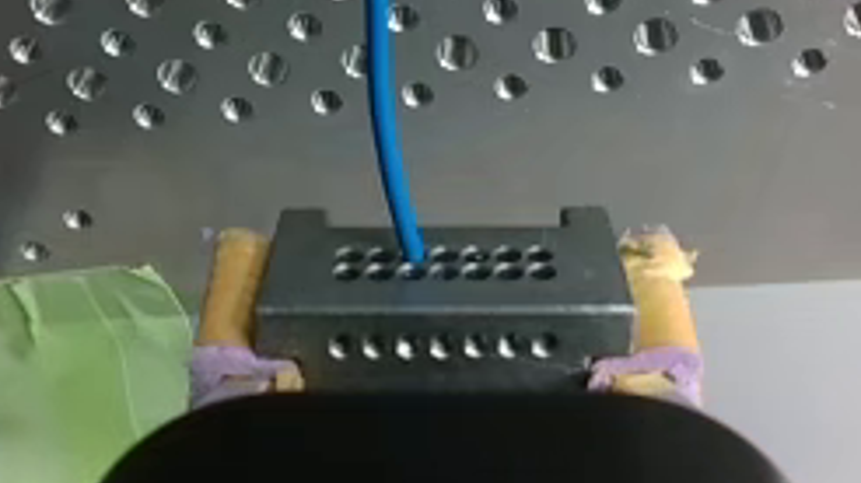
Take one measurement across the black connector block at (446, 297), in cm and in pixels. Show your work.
True size ≈ 3.9 cm
Opposite edges: (257, 297), (631, 297)
Apparent size = 631 - 257 = 374 px
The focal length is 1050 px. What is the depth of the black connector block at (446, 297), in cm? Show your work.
Depth = focal length × true size / apparent size = 1050 × 3.9 / 374 = 10.9 cm
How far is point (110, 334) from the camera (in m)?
0.28
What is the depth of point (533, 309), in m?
0.11
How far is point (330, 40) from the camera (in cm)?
21.5
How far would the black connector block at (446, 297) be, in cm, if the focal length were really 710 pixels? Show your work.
Depth = focal length × true size / apparent size = 710 × 3.9 / 374 = 7.4 cm
